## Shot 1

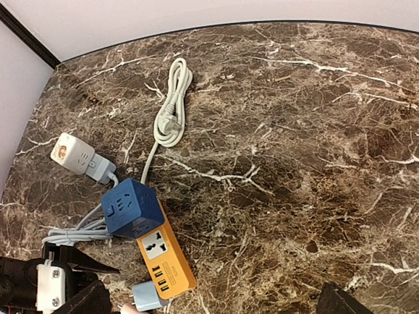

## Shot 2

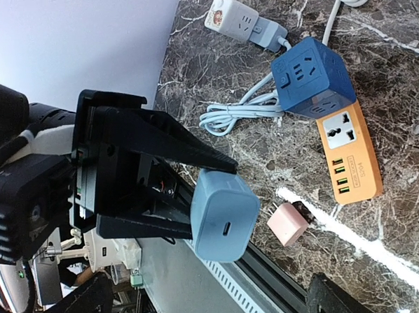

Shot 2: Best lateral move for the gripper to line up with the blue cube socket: right.
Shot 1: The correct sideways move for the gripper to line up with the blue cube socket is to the left.
